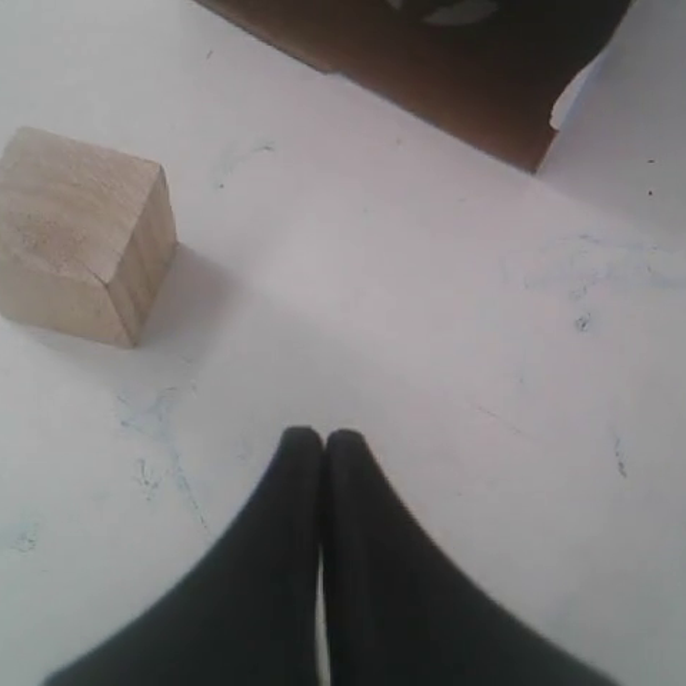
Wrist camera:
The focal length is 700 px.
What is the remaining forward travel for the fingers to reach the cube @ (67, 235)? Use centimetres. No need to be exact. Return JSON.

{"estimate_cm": 17}

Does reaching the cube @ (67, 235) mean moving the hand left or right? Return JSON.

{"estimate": "left"}

